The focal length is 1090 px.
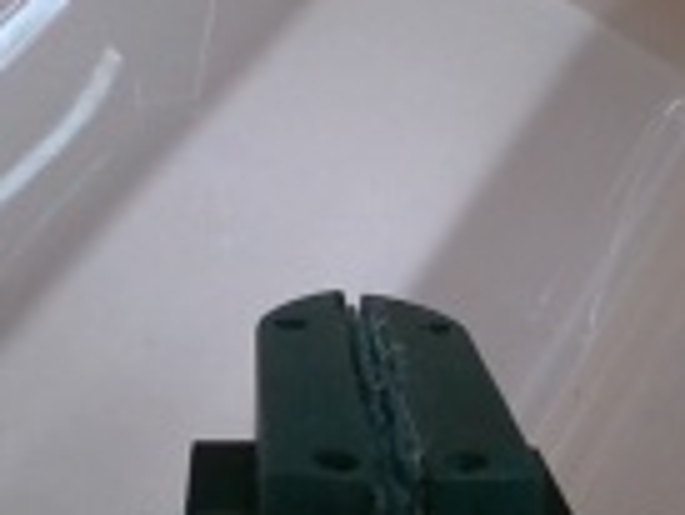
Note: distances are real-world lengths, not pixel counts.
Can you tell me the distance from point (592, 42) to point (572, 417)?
3.62 inches

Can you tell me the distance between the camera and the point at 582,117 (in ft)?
0.81

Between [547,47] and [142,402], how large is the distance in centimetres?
12.5

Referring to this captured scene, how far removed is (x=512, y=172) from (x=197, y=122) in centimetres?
6.8

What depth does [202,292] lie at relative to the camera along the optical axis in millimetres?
211

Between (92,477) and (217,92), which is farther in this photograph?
(217,92)

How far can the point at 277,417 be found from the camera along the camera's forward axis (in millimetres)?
90

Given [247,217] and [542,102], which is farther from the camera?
[542,102]

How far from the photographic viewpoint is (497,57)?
252 mm

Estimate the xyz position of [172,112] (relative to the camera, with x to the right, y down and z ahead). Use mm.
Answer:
(-36, -30, 229)

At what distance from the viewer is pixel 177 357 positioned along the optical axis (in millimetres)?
204

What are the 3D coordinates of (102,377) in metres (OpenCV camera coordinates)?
(-0.045, 0.022, 0.199)

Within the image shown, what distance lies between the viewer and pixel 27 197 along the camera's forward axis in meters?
0.21

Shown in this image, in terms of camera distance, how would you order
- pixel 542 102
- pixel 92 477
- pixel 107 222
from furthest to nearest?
1. pixel 542 102
2. pixel 107 222
3. pixel 92 477

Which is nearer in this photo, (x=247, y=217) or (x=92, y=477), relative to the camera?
(x=92, y=477)

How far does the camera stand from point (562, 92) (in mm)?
250

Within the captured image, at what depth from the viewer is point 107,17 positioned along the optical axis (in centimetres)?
23.7

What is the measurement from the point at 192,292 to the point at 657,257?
0.322ft

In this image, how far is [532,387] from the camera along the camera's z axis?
214 mm

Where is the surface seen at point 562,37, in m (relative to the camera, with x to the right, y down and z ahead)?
(0.050, -0.050, 0.256)

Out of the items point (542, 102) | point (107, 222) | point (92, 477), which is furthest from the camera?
point (542, 102)

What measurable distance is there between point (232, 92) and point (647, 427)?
4.30 inches

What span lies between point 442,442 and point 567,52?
184 millimetres
